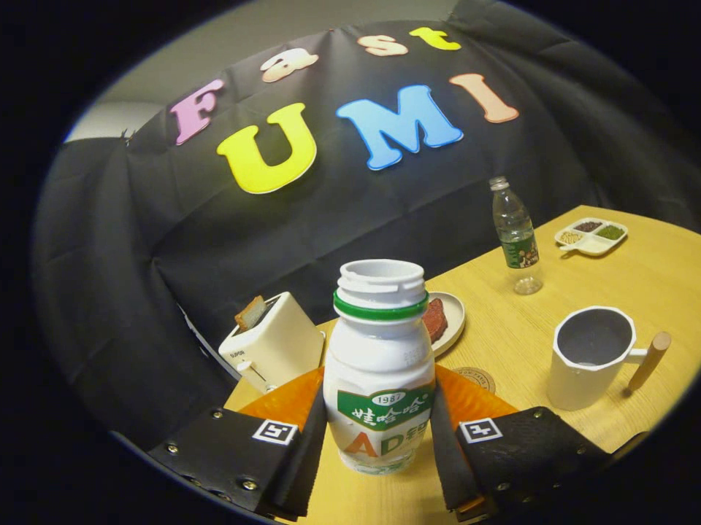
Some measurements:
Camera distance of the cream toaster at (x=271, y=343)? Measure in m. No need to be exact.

About 0.33 meters.

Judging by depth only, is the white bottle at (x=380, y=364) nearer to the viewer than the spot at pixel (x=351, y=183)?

Yes.

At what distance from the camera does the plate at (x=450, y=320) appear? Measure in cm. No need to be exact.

About 35 centimeters.

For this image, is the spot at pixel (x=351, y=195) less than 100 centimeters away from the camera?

Yes.

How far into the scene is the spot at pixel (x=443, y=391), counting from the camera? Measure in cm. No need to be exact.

About 10 centimeters.

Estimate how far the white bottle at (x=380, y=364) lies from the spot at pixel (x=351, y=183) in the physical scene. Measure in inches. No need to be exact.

About 24 inches.

